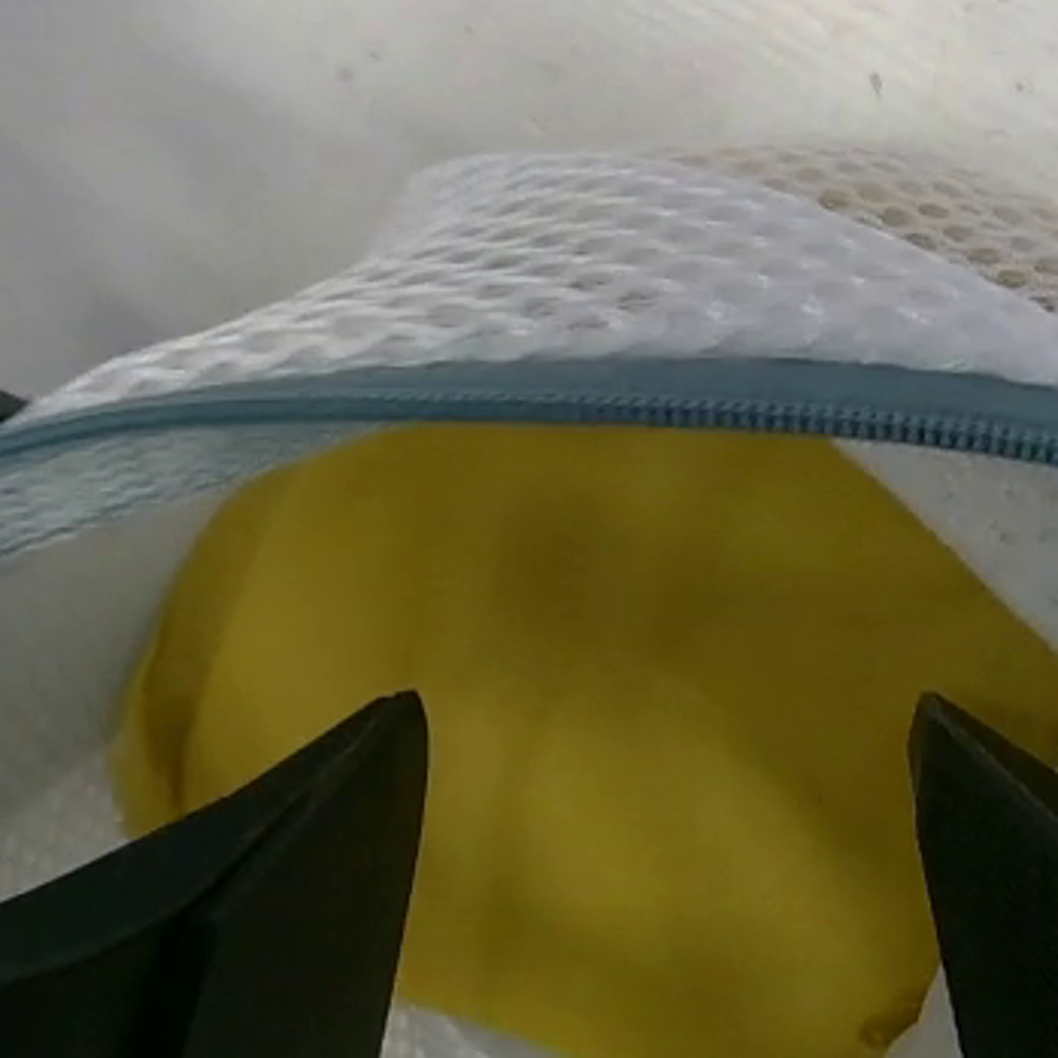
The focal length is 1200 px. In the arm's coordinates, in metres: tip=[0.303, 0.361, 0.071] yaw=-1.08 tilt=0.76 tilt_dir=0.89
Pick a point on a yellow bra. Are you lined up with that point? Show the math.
Yellow bra: at (586, 562)
Going straight down, the gripper lands at: (770, 601)
Offset right in the image ≈ -0.032 m
Offset up in the image ≈ 0.006 m
Image right, in the arm's axes = (cos(yaw), sin(yaw)) = (cos(-1.08), sin(-1.08)) = (0.471, -0.882)
Image up, in the arm's axes = (-sin(yaw), cos(yaw)) = (0.882, 0.471)
Move = offset right × image right + offset up × image up = -0.032 × (0.471, -0.882) + 0.006 × (0.882, 0.471) = (-0.010, 0.031) m
Target = tip + move = (0.303, 0.361) + (-0.010, 0.031) = (0.293, 0.392) m
Length of the move = √((-0.010)² + 0.031²) = 0.033 m
Lined up (within 0.02 m)? 0.033 ≥ 0.02, so no
